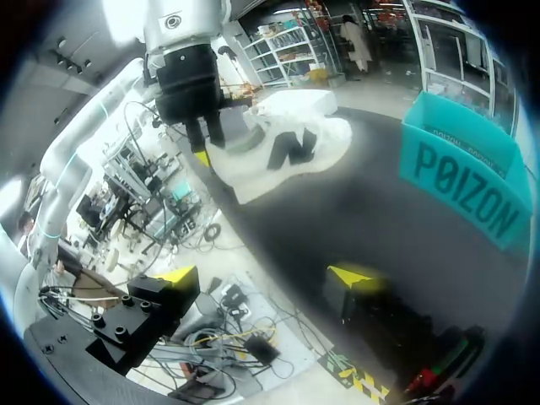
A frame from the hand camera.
Is the camera more than 0.5 m away from the shoe at (291, 143)? Yes or no?
no
So is the spot at pixel (240, 248) further from the camera than 1.9 m, would you say? Yes or no?
no
Which is the closer of the two, the spot at pixel (389, 75) or the spot at pixel (199, 205)?
spot at pixel (199, 205)
Find the distance between the shoe at (291, 143) and the spot at pixel (204, 193). (Unit: meters) No need to be exact. Just the number.
2.1
Please tell me the depth of the spot at pixel (181, 191) as seen from the camera. (Unit: meters) No need to be exact. Just the number.
2.2
